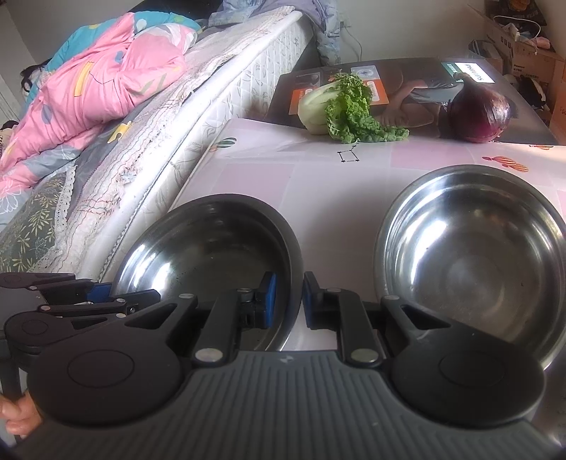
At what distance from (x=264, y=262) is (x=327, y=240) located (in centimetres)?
6.8

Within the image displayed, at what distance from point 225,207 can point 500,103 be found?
0.39m

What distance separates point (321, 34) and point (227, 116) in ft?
2.96

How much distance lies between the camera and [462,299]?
16.8cm

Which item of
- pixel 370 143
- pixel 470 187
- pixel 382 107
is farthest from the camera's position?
pixel 382 107

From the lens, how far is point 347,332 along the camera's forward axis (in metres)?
0.07

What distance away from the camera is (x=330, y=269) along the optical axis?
21.7 centimetres

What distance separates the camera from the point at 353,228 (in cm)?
23.6

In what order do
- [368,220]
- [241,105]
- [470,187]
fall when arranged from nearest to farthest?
[470,187], [368,220], [241,105]

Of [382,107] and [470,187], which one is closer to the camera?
[470,187]

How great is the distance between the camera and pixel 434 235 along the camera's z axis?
197mm

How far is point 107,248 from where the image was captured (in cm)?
31.9

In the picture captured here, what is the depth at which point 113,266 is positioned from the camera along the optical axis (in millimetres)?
339

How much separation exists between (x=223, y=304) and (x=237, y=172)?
11.11 inches

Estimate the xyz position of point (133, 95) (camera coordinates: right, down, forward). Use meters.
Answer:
(-0.383, -0.304, 0.530)

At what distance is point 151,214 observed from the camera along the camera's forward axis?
41.6cm

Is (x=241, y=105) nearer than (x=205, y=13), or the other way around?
(x=241, y=105)

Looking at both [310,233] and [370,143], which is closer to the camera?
[310,233]

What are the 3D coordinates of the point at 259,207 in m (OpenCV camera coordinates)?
(-0.021, -0.008, 0.198)

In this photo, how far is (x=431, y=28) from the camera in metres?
1.11

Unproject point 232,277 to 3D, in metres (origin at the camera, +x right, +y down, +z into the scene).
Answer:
(-0.042, 0.046, 0.198)

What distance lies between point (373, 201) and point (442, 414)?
0.23 metres

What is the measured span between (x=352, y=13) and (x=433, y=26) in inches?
19.97
